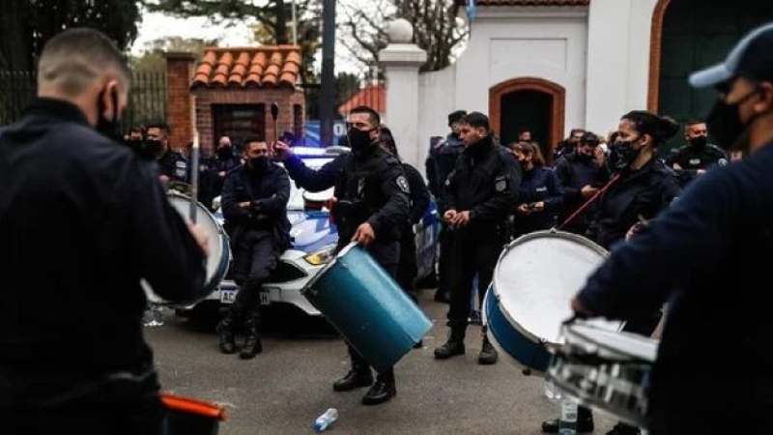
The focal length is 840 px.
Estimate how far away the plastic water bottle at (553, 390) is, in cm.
554.9
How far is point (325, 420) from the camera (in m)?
5.359
